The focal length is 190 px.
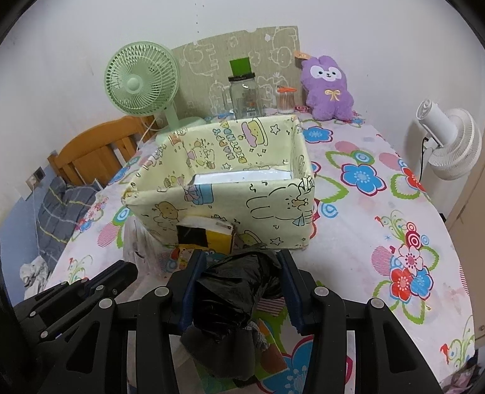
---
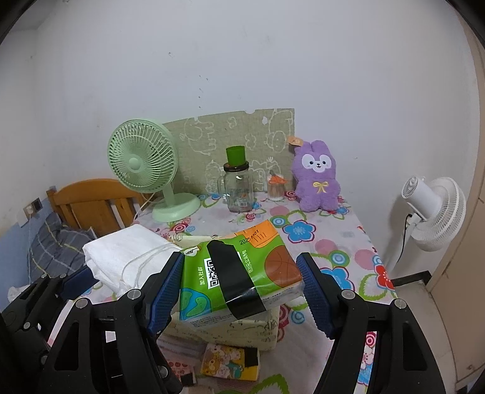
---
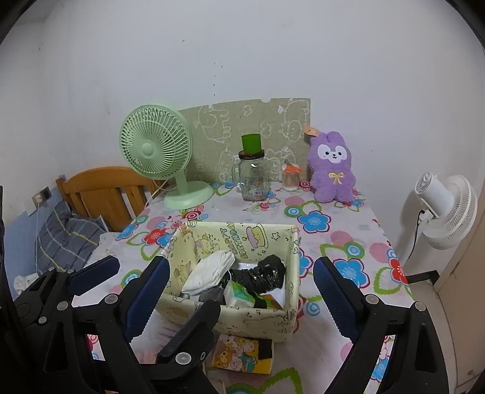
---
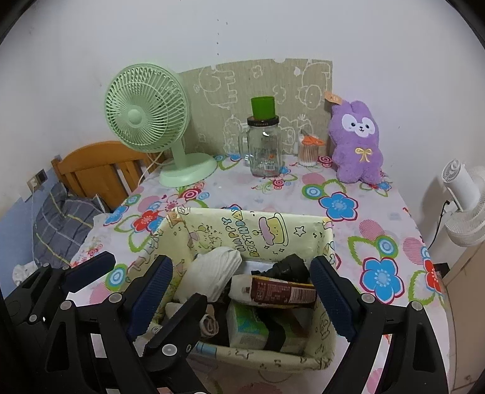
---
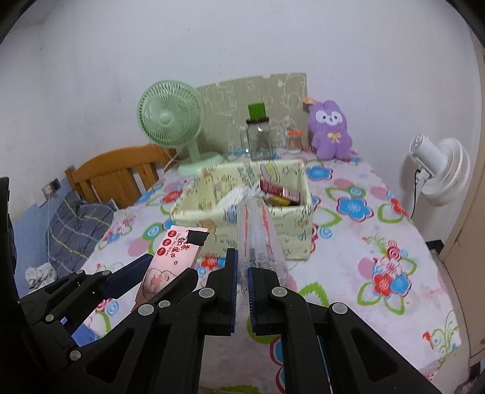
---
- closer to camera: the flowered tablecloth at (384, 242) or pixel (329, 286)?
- Checking the flowered tablecloth at (384, 242) against pixel (329, 286), the one with less depth is pixel (329, 286).
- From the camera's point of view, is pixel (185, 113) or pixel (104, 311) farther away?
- From the camera's viewpoint, the farther of pixel (104, 311) and pixel (185, 113) is pixel (185, 113).
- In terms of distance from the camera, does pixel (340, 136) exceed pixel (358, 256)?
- Yep.
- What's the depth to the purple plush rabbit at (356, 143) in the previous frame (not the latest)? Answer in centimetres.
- The purple plush rabbit at (356, 143) in the previous frame (not the latest) sits 37.7 cm from the camera.
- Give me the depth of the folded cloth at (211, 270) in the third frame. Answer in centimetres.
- Seen from the camera, the folded cloth at (211, 270) in the third frame lies at a depth of 26.9 cm.
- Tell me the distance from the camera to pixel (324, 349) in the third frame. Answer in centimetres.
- Pixel (324, 349) in the third frame sits 18.7 cm from the camera.
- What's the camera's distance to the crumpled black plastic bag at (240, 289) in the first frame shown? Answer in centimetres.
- The crumpled black plastic bag at (240, 289) in the first frame shown sits 8.6 cm from the camera.
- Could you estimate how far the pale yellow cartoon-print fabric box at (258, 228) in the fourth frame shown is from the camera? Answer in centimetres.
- The pale yellow cartoon-print fabric box at (258, 228) in the fourth frame shown lies at roughly 22.2 cm from the camera.
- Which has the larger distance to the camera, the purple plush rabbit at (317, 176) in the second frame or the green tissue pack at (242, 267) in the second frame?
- Ranking the purple plush rabbit at (317, 176) in the second frame and the green tissue pack at (242, 267) in the second frame by depth, the farther comes out as the purple plush rabbit.
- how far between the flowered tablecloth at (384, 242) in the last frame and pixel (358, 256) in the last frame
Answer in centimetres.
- Pixel (358, 256) in the last frame lies at a distance from the flowered tablecloth at (384, 242) in the last frame of about 6.3 cm.
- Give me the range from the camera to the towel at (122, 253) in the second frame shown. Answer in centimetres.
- From the lens, the towel at (122, 253) in the second frame shown is about 11.4 cm away.
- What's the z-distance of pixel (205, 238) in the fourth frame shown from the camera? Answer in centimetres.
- The depth at pixel (205, 238) in the fourth frame shown is 25.4 cm.
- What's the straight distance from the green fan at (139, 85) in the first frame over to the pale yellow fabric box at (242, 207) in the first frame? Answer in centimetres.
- distance from the green fan at (139, 85) in the first frame to the pale yellow fabric box at (242, 207) in the first frame is roughly 42.5 cm
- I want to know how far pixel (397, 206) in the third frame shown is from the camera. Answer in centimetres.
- The estimated depth of pixel (397, 206) in the third frame shown from the camera is 61.4 cm.
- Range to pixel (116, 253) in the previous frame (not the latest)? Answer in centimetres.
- The distance between the lens and pixel (116, 253) in the previous frame (not the latest) is 31.2 cm.
